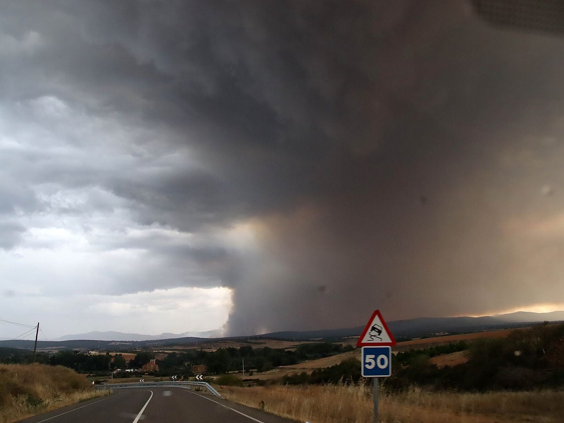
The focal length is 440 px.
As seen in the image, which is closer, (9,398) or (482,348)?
(9,398)

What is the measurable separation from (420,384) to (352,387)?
55.7ft

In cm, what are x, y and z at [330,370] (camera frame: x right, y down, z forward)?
(464, 1534, 4273)

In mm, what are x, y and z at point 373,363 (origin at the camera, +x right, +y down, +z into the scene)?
(2043, 3409, 9927)

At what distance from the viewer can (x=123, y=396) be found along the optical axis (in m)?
38.2

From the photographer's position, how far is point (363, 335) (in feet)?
32.7

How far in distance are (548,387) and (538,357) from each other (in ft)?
18.6

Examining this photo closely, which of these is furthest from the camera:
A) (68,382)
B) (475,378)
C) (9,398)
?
(68,382)

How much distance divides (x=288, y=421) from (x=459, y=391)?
60.3ft

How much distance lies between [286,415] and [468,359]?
2232cm

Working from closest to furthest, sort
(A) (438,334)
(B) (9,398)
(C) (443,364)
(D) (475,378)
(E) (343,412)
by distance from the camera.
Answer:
(E) (343,412) < (B) (9,398) < (D) (475,378) < (C) (443,364) < (A) (438,334)

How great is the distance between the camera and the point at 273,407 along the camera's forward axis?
20858 millimetres

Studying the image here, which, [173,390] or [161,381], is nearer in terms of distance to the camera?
[173,390]

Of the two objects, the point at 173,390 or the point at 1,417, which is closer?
the point at 1,417

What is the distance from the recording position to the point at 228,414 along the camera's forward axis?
18588mm

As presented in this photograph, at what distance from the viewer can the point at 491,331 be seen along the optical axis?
4837cm

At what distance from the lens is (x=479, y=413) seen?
17270 millimetres

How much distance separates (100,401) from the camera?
31.3 metres

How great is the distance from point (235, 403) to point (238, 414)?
8158 mm

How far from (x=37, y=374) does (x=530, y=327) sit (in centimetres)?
3984

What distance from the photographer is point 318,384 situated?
1459 inches

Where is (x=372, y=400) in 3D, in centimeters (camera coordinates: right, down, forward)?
(341, 716, 1676)

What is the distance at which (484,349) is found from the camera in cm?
3202
